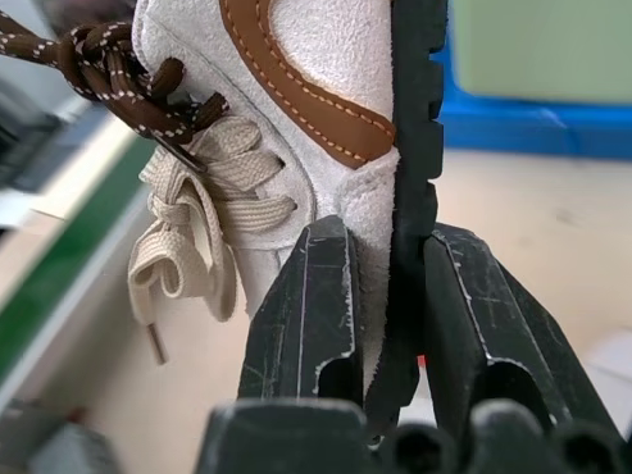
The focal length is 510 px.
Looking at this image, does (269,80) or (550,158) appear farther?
(550,158)

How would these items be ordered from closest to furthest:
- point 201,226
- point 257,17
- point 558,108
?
point 257,17 < point 201,226 < point 558,108

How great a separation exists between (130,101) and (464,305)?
80mm

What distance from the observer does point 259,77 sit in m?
0.095

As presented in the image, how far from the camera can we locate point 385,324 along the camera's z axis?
0.345 feet

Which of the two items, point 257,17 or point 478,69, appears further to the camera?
point 478,69

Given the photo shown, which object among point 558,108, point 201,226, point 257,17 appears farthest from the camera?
point 558,108

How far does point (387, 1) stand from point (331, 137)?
1.07 inches

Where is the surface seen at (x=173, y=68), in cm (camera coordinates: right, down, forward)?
(-2.9, -3.5, 10.4)

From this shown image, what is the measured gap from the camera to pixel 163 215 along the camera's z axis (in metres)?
0.120

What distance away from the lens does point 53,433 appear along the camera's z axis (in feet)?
1.328

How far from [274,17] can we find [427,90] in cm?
3.2

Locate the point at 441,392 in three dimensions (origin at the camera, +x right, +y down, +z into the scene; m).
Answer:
(0.019, 0.024, 0.078)

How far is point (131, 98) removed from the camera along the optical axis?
0.354 ft

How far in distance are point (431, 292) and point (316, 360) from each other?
3.2 cm

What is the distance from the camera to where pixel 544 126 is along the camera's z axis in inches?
13.24

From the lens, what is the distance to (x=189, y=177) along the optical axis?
118 millimetres

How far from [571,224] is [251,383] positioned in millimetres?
316

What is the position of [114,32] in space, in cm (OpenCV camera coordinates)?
(-4.4, -4.5, 11.1)

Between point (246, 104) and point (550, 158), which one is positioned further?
point (550, 158)

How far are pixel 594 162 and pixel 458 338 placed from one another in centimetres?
33.3

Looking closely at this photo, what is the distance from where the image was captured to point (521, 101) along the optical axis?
339 mm

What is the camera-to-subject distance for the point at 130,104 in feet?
0.354
